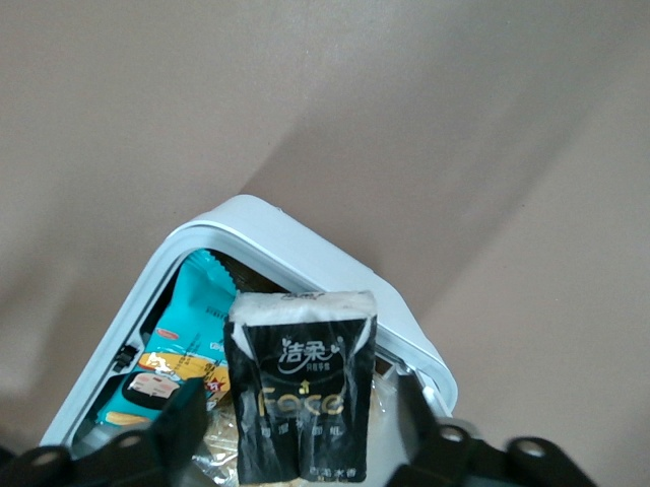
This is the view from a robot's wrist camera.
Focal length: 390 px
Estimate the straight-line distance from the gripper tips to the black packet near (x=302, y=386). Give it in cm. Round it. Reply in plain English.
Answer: Close to 3 centimeters.
